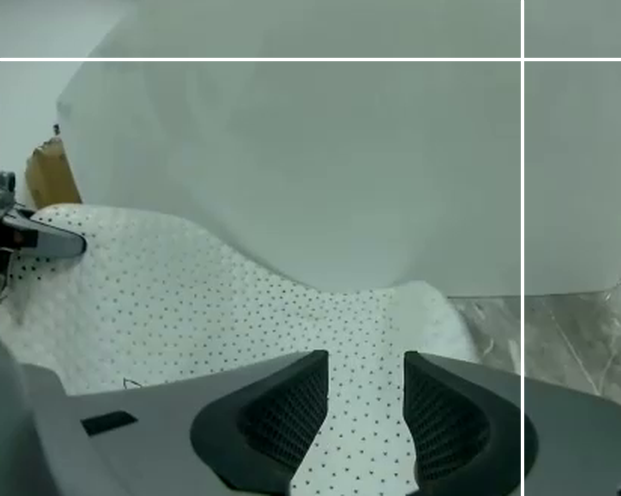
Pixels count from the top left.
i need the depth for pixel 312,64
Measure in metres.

Roughly 0.221m.

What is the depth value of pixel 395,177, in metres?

Roughly 0.258m.

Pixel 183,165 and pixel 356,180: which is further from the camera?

Pixel 183,165.

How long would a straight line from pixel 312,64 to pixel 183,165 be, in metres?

Roughly 0.267m.

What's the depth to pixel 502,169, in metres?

Roughly 0.199m.

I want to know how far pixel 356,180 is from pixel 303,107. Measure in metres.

Roughly 0.111m.

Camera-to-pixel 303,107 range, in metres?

Roughly 0.253m.

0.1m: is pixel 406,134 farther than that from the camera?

Yes.

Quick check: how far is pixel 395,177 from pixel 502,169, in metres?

Roughly 0.135m.

